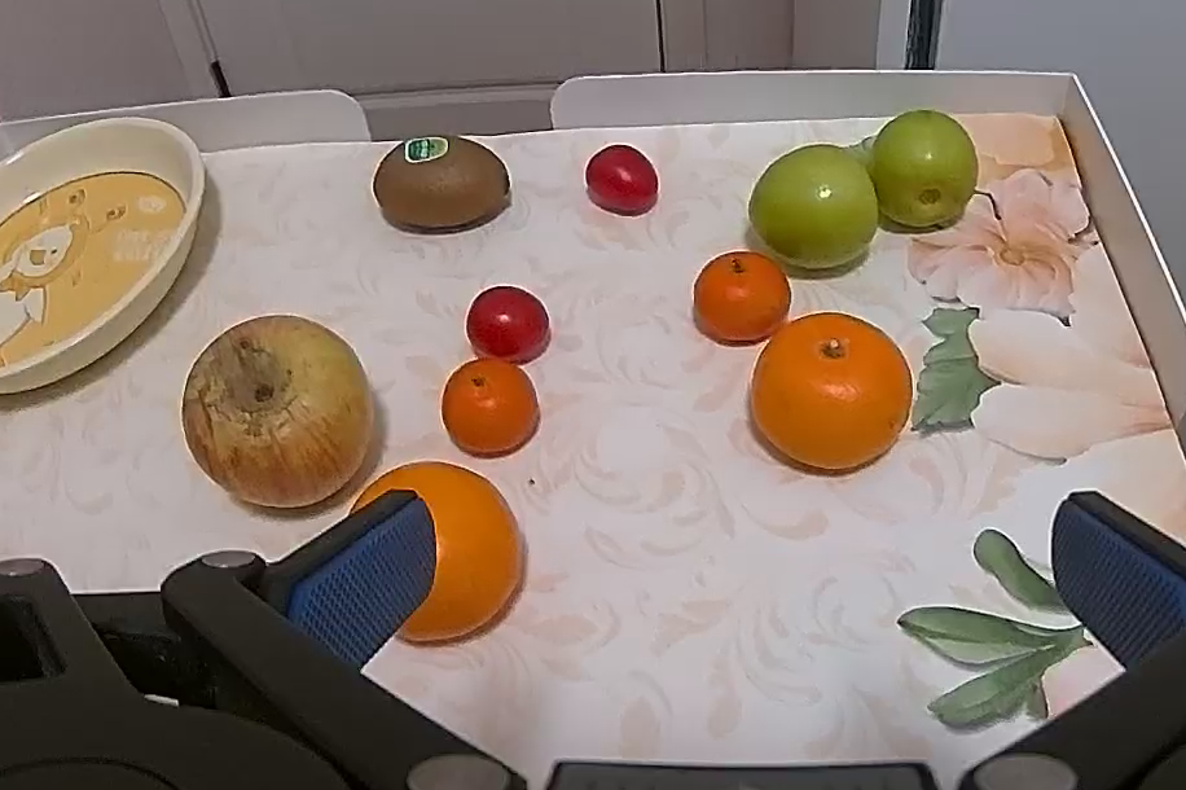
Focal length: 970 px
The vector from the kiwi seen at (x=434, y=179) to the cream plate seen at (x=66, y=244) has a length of 226 mm.
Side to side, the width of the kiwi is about 43 mm.
